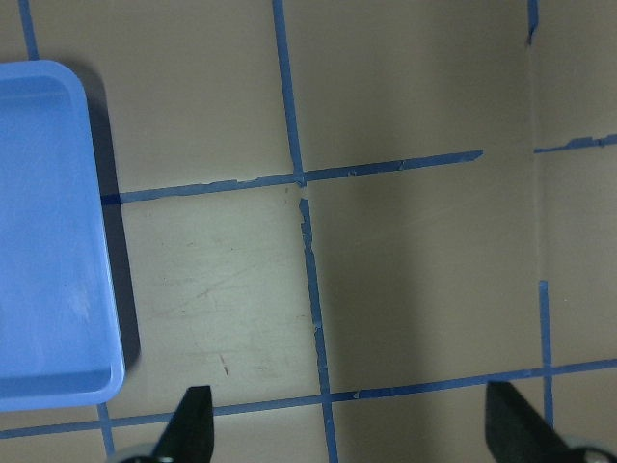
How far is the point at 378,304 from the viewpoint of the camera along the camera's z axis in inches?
18.40

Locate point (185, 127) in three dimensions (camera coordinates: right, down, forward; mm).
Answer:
(-125, -101, 438)

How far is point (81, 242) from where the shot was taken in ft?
1.467

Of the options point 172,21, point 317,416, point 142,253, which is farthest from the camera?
point 317,416

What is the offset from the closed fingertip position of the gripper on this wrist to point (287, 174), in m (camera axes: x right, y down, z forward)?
(-0.037, -0.115, 0.286)

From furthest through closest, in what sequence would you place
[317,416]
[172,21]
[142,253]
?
[317,416] → [142,253] → [172,21]

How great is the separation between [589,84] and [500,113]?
0.092 metres

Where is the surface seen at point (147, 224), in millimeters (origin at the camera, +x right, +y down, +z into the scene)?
(-167, -7, 451)

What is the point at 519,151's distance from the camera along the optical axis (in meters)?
0.447

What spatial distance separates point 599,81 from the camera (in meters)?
0.439

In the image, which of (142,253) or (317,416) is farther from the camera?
(317,416)

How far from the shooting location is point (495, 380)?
48.2 centimetres

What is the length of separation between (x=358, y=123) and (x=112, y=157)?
0.804 ft

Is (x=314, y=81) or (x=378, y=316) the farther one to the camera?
(x=378, y=316)

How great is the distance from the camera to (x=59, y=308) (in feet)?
1.500

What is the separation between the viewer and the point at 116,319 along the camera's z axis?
1.454 ft

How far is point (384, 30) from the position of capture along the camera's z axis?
16.85 inches

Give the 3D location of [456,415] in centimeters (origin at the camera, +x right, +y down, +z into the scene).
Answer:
(15.7, 20.2, 48.8)

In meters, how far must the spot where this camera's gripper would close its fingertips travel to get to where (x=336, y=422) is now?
0.358

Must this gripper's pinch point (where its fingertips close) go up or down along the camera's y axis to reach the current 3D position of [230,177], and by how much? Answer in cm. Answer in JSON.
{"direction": "up", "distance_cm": 11.1}

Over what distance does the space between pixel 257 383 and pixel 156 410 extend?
0.114 m

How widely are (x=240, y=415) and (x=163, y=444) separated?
0.400 m

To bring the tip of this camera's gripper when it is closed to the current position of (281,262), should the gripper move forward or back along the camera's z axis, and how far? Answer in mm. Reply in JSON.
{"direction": "forward", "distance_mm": 299}

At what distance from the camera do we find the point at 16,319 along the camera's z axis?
0.458 metres

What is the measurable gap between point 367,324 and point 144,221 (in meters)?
0.253

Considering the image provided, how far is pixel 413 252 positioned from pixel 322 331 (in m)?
0.126
